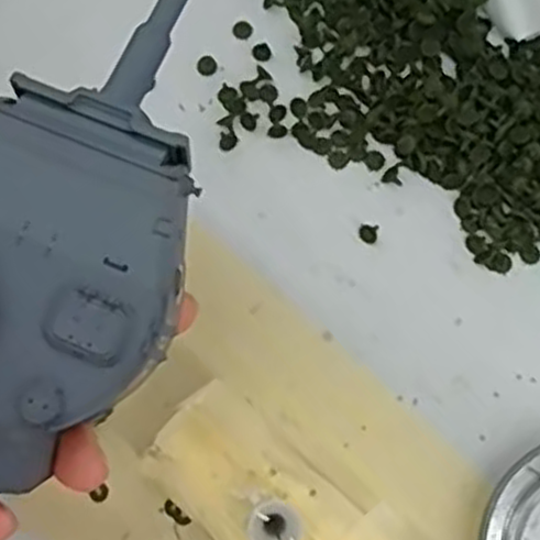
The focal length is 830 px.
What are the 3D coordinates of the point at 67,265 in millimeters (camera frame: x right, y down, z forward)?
(-44, -1, 179)

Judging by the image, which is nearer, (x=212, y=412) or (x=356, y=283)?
(x=212, y=412)

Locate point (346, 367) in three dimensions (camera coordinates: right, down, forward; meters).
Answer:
(0.026, 0.033, 0.280)

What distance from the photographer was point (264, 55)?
0.299 m

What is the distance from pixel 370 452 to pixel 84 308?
0.133 meters

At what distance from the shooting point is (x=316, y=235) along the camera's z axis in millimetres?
288

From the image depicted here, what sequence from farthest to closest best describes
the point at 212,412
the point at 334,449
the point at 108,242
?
the point at 334,449, the point at 212,412, the point at 108,242

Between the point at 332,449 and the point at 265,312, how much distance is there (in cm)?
5.0

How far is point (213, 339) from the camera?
0.917 feet

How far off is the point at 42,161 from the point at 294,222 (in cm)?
12.1

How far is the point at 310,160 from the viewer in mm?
293

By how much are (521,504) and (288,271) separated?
0.350 ft

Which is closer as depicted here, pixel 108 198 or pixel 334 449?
pixel 108 198

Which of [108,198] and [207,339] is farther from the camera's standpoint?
[207,339]

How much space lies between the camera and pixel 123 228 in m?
0.180

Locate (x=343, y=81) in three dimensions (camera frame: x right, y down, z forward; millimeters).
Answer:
(27, -69, 298)

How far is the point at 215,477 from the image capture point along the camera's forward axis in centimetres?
24.0

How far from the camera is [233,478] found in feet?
0.790

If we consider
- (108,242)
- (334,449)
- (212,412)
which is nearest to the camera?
(108,242)

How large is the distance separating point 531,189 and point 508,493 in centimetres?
10.1

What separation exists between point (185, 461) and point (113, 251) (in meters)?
0.085

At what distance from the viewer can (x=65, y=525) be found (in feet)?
0.871

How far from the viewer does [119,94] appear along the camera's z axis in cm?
19.1
